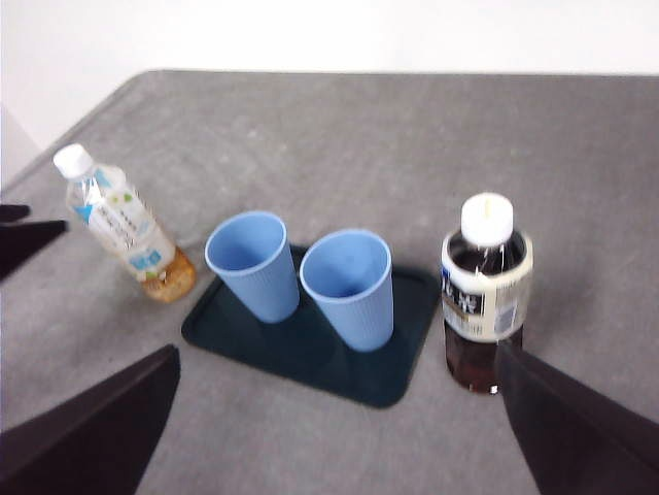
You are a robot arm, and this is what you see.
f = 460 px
measured fingertip distance to the tray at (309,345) (mm) ... 369
left or right from the fingertips to the dark bottle at (483,289) ... right
the pale bottle at (125,227) lateral side relative to the gripper ... left
range to the dark bottle at (483,289) (mm) ... 301
